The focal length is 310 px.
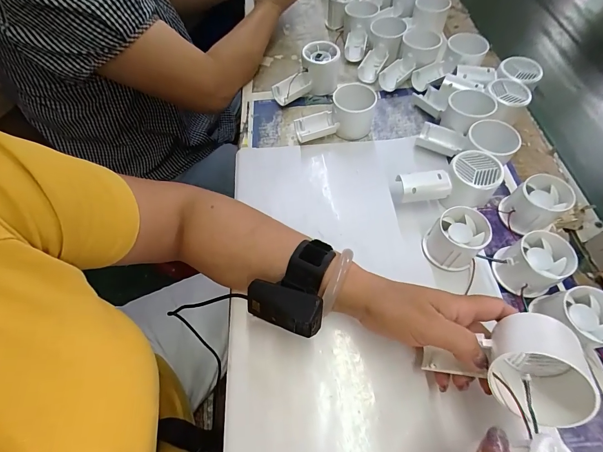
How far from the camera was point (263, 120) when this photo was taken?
19.11 inches

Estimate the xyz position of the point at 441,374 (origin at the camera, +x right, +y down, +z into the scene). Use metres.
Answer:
(0.122, 0.130, 0.271)

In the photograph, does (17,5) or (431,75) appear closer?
(17,5)

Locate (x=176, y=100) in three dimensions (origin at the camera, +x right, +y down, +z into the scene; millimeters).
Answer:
(-194, -195, 480)

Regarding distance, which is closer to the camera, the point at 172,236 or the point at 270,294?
the point at 270,294

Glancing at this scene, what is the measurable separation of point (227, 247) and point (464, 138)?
33.5cm

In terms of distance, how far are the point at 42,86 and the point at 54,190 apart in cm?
37.6

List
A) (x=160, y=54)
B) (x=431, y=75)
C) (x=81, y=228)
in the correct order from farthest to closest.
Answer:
(x=431, y=75)
(x=160, y=54)
(x=81, y=228)

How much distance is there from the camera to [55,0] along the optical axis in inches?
13.53

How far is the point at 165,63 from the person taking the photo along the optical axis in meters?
0.427

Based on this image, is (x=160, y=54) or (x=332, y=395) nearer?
(x=332, y=395)

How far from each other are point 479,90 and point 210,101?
39.5cm

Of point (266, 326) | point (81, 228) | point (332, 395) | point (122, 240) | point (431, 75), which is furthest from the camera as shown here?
point (431, 75)

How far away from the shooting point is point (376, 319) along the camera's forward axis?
26.6 cm

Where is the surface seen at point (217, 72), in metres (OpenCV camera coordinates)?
(-0.122, -0.224, 0.454)

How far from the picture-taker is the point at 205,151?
2.165ft

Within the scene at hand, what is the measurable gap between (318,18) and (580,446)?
71.4 cm

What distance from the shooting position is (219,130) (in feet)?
2.363

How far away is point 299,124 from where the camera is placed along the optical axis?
1.454 ft

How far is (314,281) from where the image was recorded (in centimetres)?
28.8

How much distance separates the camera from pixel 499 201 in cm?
39.3

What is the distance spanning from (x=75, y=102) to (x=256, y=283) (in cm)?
45.0

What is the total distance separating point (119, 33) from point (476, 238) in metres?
0.479
